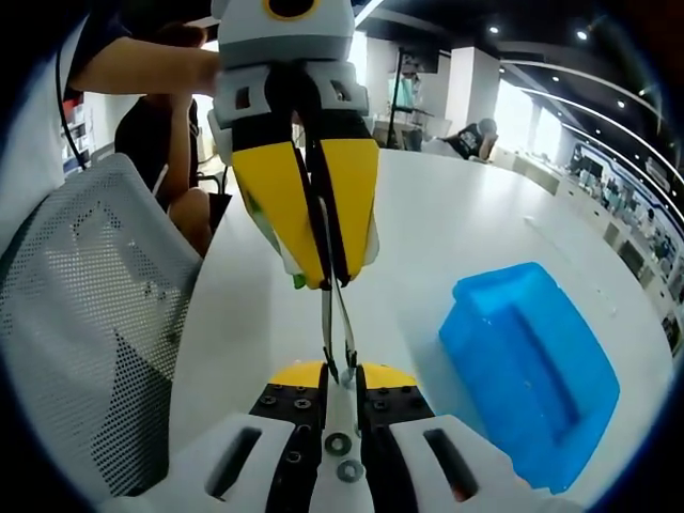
- The spot at <331, 433> or the spot at <375, 292>: which one is farther away from the camera? Tell me briefly.
- It would be the spot at <375, 292>.
- I'd like the distance from the camera to the spot at <290, 165>. Round it. Tell me briefly.
- It's about 7 centimeters away.
- Distance between the spot at <290, 165> and the spot at <331, 433> please
Round it. Tell me briefly.
- About 14 centimeters.
- Depth to the spot at <526, 167>, please. Round it. Tell me briefly.
- Looks like 200 centimeters.
- How far does the spot at <168, 189> lie from the point of view of this shot? Round it. Tell me briefly.
- I'd say 44 centimeters.
